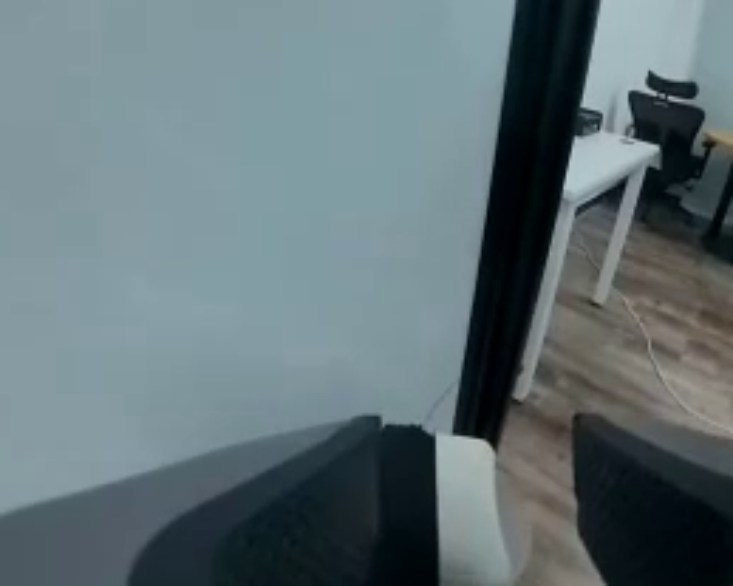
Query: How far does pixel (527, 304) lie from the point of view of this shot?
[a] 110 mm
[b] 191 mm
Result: [b]
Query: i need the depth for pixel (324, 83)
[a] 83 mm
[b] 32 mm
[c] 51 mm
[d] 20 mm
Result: [a]
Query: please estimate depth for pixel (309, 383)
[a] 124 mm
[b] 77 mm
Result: [a]
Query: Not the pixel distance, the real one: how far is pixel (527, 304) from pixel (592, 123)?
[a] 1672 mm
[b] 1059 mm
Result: [a]
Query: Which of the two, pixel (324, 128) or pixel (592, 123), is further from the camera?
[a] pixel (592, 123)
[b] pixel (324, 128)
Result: [a]
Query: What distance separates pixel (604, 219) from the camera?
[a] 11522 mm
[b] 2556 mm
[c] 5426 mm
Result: [b]
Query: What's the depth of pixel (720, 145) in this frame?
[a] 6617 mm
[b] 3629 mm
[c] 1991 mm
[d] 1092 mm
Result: [c]
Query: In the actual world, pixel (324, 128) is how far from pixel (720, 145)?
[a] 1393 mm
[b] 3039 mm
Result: [b]
